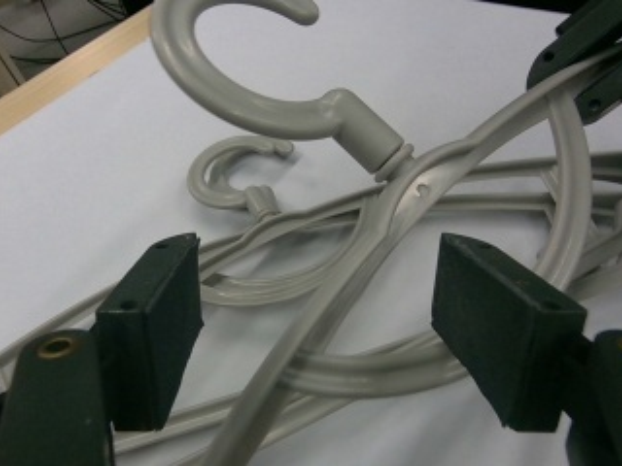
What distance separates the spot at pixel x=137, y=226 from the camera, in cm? about 27.0 cm
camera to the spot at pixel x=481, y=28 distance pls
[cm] about 39.2 cm
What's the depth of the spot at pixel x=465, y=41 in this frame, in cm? about 38.1 cm
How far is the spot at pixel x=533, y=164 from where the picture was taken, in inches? about 9.8 in
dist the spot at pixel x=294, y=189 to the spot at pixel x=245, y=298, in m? about 0.090 m
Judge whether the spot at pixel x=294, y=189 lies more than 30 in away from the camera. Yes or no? no
